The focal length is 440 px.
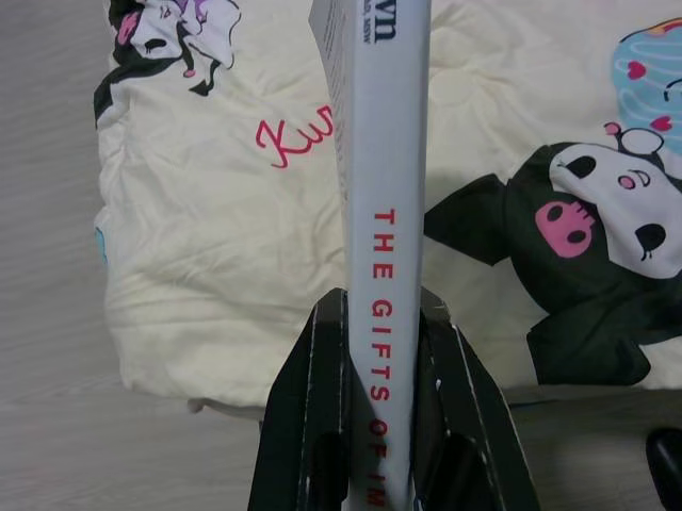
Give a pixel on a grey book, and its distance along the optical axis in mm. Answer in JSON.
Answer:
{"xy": [386, 213], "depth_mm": 71}

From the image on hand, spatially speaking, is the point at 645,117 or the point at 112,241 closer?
the point at 645,117

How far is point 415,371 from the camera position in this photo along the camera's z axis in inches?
2.97

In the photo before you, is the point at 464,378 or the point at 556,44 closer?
the point at 464,378

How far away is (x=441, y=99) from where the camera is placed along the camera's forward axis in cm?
33.9

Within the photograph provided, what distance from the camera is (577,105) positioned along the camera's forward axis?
0.313 meters

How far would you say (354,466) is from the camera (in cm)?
7.9

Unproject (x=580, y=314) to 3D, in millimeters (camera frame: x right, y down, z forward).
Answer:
(154, 32, 289)

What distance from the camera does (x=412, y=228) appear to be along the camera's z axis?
71 mm

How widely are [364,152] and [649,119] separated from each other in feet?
1.050

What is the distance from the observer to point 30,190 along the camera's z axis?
921 mm

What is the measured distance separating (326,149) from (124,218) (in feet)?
0.621

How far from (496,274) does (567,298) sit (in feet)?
0.158

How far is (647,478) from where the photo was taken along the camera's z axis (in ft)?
2.183

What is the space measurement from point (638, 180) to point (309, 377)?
306 millimetres

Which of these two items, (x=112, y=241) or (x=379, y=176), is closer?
(x=379, y=176)

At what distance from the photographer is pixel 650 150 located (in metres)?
0.293

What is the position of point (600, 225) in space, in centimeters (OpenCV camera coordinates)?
(17.2, -2.8, 29.4)
